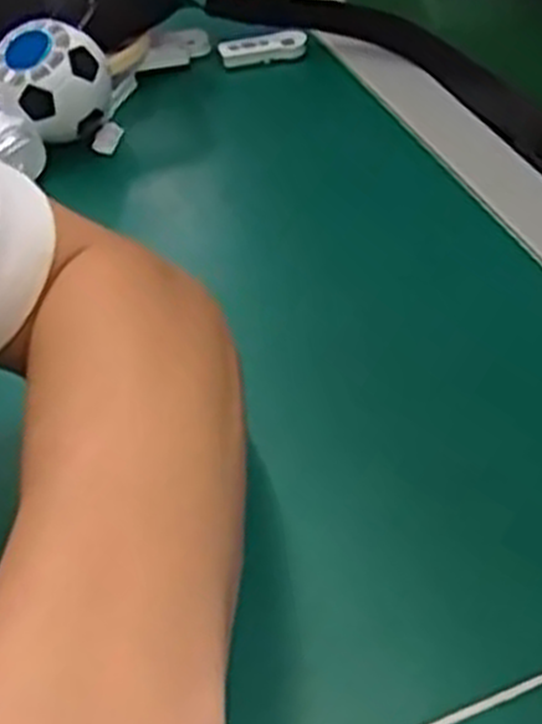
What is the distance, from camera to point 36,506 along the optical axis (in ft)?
0.78

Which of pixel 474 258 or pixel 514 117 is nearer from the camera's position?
pixel 474 258

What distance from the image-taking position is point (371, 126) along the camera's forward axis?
59.7 centimetres

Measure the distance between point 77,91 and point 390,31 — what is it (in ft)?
0.69

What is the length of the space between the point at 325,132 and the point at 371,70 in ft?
0.25

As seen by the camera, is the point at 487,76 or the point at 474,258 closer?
the point at 474,258

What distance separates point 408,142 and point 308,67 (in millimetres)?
123

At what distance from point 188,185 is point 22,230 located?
31.1 cm

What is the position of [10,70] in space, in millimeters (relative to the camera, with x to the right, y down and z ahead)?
(-139, -156, 543)

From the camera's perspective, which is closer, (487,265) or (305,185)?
(487,265)

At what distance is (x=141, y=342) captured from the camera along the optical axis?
0.29m

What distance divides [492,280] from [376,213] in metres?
0.10

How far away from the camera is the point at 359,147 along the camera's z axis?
58.9 centimetres

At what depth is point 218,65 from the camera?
0.65 meters

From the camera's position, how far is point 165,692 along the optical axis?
183 millimetres

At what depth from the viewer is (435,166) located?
21.62 inches

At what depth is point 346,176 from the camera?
580 mm

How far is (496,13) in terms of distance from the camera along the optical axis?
759mm

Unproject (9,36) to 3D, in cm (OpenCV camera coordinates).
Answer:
(-14.4, -17.9, 55.9)

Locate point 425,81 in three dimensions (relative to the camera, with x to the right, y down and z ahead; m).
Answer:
(0.099, -0.179, 0.630)

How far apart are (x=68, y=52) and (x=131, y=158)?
10.2 centimetres
